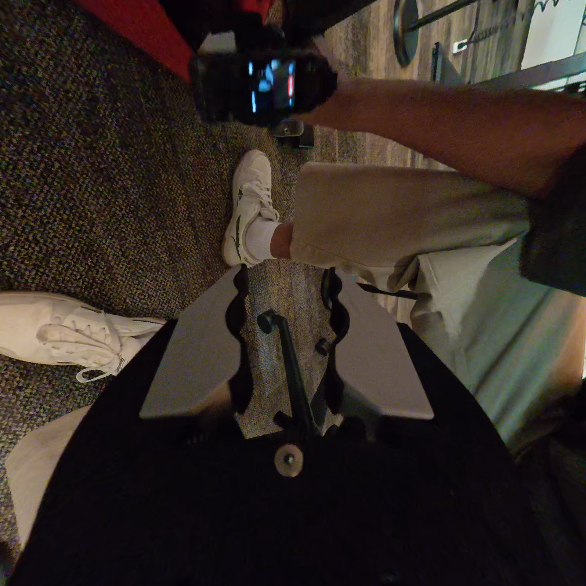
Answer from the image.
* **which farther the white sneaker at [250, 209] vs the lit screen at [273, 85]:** white sneaker
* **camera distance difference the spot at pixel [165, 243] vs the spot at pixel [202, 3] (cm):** 20.7
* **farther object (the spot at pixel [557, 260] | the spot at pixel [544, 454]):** spot at pixel [544, 454]
